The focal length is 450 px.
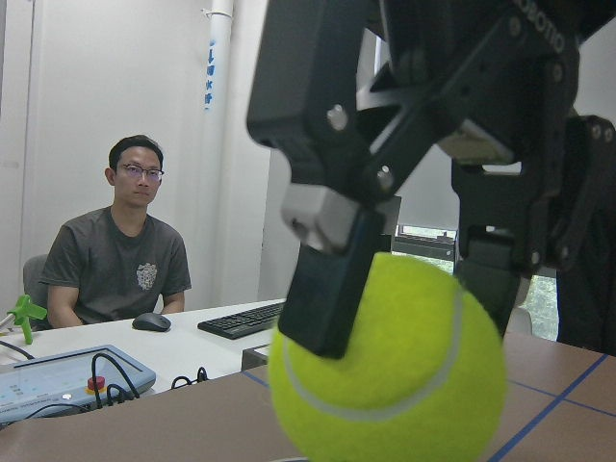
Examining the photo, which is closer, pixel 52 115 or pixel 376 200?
pixel 376 200

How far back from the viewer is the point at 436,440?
0.118 metres

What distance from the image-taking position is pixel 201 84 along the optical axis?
2550 mm

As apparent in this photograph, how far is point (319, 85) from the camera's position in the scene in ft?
0.313

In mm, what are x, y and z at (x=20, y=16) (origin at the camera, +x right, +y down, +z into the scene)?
(-1262, -950, 1948)

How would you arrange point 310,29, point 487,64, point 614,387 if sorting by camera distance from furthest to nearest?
point 614,387 > point 487,64 > point 310,29

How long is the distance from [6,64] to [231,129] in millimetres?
1050

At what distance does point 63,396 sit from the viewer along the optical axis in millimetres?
772

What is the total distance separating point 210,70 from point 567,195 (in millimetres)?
2502

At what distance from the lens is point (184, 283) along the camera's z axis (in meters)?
1.742

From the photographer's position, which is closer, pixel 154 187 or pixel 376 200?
pixel 376 200

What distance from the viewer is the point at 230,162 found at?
246.5cm

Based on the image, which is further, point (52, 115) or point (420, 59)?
point (52, 115)

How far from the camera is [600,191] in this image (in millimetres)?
173

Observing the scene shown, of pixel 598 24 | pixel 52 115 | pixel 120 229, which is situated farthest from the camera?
pixel 52 115

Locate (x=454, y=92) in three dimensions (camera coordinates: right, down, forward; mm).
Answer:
(36, -35, 111)

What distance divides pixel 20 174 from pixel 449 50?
234.1cm

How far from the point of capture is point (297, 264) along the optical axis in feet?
0.396

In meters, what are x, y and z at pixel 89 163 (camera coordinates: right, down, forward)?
(-1.077, -0.345, 2.207)

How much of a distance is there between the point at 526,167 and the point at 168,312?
1.683 metres

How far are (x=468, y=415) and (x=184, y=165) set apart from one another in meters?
2.569

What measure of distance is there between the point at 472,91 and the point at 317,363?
8.3cm

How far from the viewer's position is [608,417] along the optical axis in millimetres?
726
